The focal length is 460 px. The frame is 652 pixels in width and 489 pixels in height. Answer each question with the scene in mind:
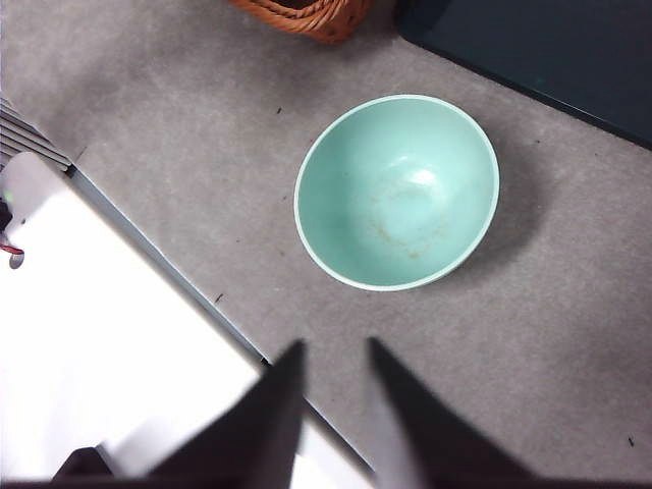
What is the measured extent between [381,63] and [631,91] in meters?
0.168

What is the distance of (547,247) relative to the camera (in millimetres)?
280

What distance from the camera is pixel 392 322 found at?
30.0 centimetres

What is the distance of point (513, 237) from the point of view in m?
0.288

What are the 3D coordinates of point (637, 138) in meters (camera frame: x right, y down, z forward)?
(0.179, -0.062, 0.273)

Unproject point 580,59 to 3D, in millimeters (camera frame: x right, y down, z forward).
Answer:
(159, -119, 298)

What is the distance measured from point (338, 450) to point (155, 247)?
0.718 ft

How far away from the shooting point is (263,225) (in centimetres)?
35.3

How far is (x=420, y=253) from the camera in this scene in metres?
0.297

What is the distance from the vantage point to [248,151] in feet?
1.234

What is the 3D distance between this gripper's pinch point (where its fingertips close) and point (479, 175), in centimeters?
18.1

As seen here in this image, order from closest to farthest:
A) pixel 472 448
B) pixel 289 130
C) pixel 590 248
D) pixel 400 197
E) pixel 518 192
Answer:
1. pixel 472 448
2. pixel 590 248
3. pixel 518 192
4. pixel 400 197
5. pixel 289 130

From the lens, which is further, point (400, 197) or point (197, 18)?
point (197, 18)

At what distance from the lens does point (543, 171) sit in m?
0.292

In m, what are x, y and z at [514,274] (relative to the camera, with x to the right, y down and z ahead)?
(0.111, 0.019, 0.282)

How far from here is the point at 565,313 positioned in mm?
267

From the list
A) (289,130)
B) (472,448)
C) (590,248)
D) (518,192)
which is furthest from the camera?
(289,130)

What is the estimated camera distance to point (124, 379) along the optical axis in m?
0.355

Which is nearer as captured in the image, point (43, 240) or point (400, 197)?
point (400, 197)

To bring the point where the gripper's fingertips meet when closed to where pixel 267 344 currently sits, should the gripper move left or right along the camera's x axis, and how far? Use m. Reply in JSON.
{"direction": "left", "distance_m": 0.048}

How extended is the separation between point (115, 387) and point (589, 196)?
360 mm

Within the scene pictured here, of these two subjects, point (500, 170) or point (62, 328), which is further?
point (62, 328)

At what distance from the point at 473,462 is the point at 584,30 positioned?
0.323 metres

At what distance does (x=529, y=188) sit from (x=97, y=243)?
35.0cm

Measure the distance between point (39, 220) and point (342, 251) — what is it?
1.034 ft

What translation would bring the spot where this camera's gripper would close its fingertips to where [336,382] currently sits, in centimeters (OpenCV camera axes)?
(0.1, 6.2, 17.9)

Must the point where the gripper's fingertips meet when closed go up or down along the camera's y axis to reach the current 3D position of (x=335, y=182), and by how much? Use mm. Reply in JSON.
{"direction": "up", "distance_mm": 71}
